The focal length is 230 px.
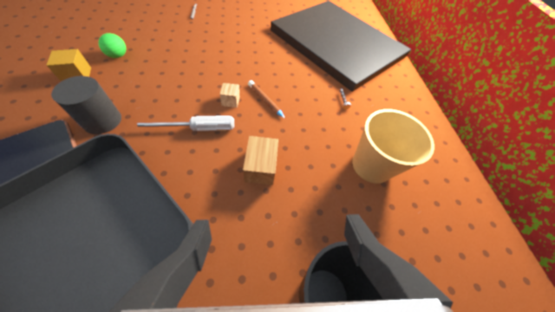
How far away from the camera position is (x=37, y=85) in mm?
366

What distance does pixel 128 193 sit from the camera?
0.283m

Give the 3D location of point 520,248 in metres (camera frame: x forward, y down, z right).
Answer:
(0.295, 0.120, 0.317)

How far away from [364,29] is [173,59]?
413 mm

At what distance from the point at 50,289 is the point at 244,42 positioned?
479 mm

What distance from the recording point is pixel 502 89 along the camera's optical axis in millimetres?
374

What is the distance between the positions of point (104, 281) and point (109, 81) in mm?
315

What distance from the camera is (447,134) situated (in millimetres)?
390

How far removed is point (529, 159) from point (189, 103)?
53.6cm

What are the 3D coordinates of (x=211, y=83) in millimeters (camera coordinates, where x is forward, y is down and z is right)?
(404, -129, -119)

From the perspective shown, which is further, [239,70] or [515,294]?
[239,70]

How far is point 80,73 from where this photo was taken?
0.365 metres

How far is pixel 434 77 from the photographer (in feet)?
1.662

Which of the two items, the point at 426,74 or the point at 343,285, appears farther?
the point at 426,74

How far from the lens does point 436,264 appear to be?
0.275 meters

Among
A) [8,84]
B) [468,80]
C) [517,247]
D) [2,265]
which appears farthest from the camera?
[468,80]

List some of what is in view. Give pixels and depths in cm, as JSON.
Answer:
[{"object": "pen", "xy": [265, 98], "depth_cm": 38.4}, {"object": "block", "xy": [260, 160], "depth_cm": 28.9}, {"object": "bolt", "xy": [344, 100], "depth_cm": 39.8}, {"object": "cube", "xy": [230, 94], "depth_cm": 35.8}, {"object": "cup", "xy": [336, 278], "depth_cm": 25.3}, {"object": "screwdriver", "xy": [199, 123], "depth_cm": 33.0}]

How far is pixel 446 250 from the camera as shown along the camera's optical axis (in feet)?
0.933
